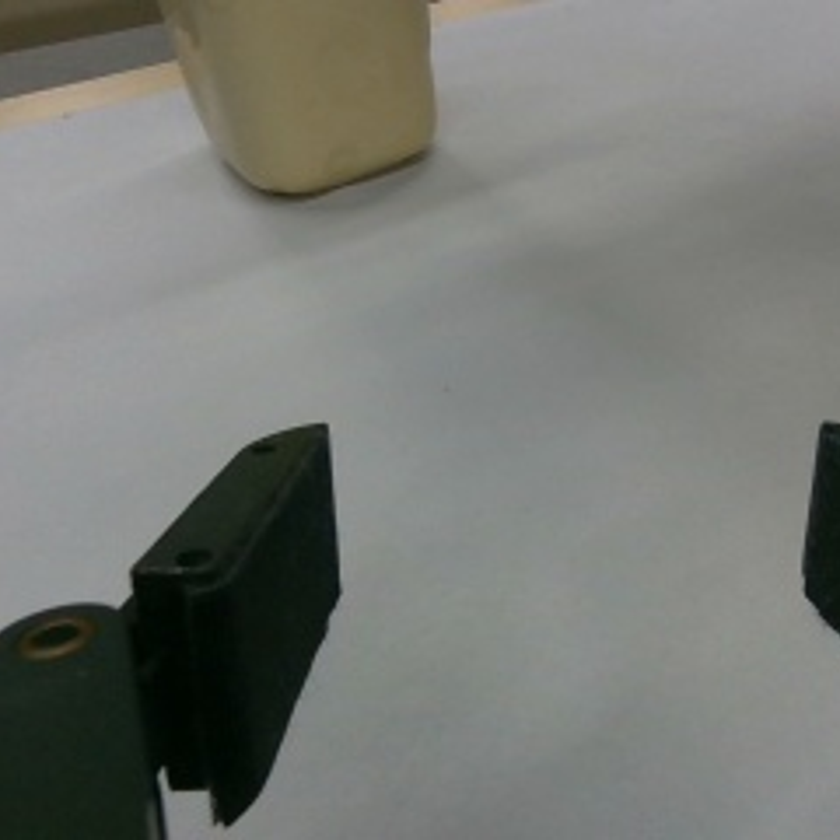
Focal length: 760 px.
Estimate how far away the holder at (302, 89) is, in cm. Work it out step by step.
Actual span ~ 8.9 cm
Edges: (194, 98), (432, 98)
Span in pixels = 432 - 194 = 238 px
Distance = focal length * actual span / span in pixels = 760 * 8.9 / 238 = 28.4 cm
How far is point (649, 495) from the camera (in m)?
0.195
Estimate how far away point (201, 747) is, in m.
0.069
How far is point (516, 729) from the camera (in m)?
0.154
